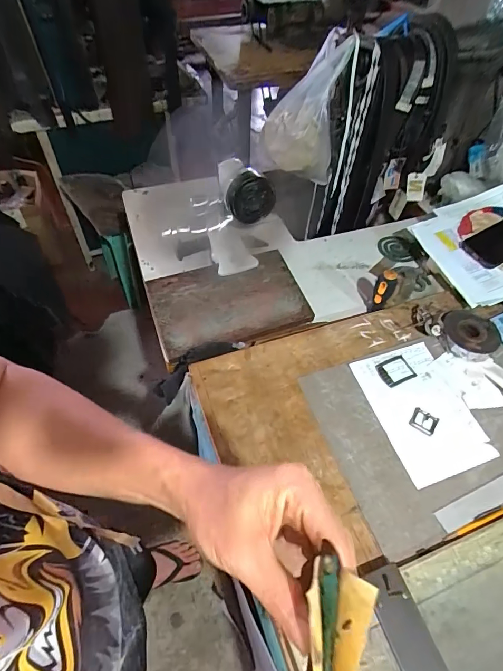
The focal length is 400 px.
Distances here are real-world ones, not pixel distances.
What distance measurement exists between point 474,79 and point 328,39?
0.36m

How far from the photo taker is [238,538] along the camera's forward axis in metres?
0.24

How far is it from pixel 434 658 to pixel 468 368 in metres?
0.42

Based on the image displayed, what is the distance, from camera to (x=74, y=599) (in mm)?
301

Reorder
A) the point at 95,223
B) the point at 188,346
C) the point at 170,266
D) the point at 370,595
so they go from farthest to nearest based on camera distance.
the point at 95,223 > the point at 170,266 > the point at 188,346 > the point at 370,595

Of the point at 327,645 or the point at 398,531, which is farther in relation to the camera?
the point at 398,531

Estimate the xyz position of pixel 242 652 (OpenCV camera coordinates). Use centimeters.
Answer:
(-2.4, 86.9, 108.6)

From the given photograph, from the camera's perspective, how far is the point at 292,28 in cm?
155.3

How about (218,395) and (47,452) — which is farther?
(218,395)

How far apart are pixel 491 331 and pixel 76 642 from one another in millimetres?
723

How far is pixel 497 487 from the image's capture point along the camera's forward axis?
56.5 centimetres

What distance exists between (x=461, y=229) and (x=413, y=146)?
242 mm

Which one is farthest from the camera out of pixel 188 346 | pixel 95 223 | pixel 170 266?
pixel 95 223

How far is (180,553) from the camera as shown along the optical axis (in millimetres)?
1181

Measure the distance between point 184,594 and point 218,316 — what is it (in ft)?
2.93

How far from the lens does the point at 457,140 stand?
0.95 m

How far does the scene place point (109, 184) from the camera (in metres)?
1.43

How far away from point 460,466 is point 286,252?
20.73 inches

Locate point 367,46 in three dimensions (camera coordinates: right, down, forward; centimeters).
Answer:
(22.8, -56.9, 78.1)

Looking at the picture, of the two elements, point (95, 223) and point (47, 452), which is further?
point (95, 223)

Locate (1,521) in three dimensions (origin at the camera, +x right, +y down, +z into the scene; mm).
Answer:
(-210, 156, 332)

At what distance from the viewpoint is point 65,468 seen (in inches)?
12.89

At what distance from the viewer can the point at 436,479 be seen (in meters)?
0.57
